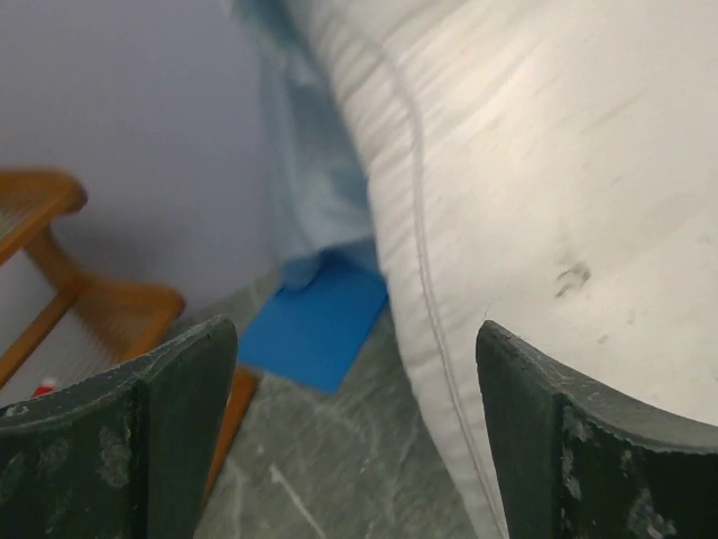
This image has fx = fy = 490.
Input: How far is the flat bright-blue sheet @ (321,320) from where the picture was taken (cm)?
Output: 65.6 cm
Input: How far back from the lens is the point at (245,81) (cm)?
Output: 59.0 cm
Input: Guess how far the point at (301,453) is from the lens. In cm, please.
Output: 52.5 cm
